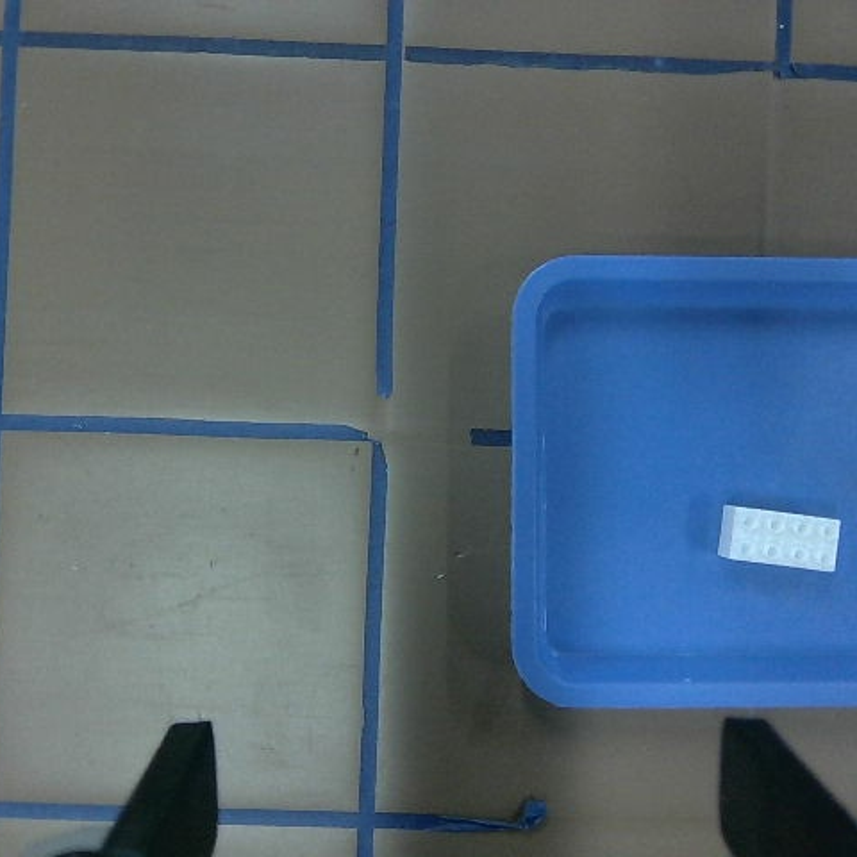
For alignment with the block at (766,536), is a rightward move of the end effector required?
Yep.
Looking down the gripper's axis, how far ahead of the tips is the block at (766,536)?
33.4 cm or so.
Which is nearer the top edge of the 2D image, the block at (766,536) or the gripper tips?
The block at (766,536) is closer to the top edge than the gripper tips.
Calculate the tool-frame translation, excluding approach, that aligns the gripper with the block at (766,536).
You'd move 20.3 cm right and 4.1 cm down.
